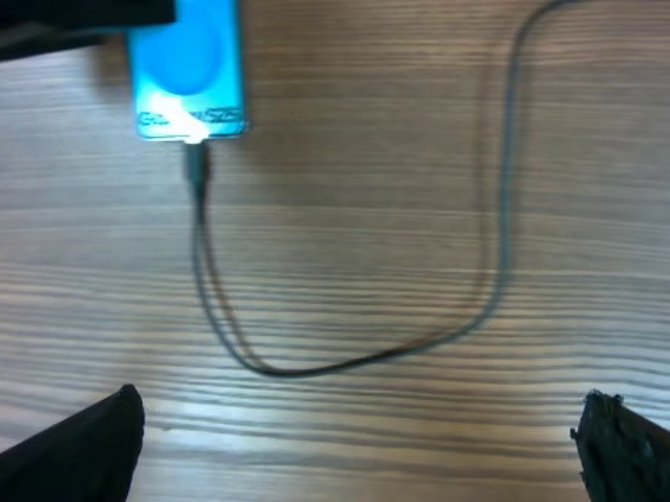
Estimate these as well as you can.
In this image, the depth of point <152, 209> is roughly 30.2 centimetres.
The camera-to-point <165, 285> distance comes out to 31.1 centimetres.
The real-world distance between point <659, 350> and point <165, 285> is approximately 31.8 centimetres.
